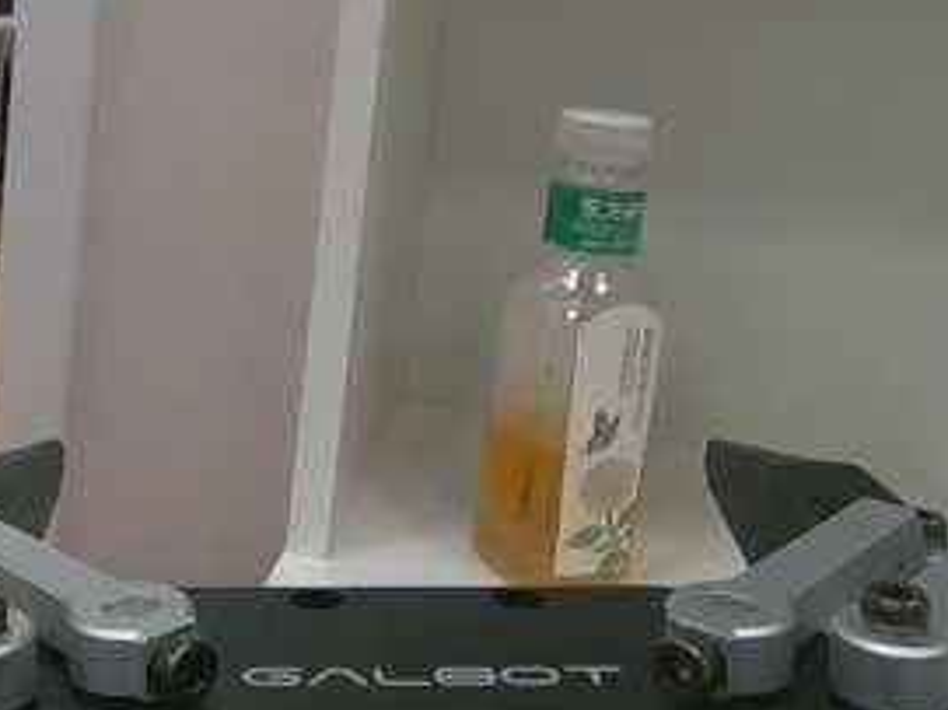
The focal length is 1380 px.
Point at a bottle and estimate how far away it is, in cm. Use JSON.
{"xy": [578, 334], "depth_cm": 56.3}
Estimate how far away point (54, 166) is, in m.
0.855
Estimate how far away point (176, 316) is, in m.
0.866
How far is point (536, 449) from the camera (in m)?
0.579
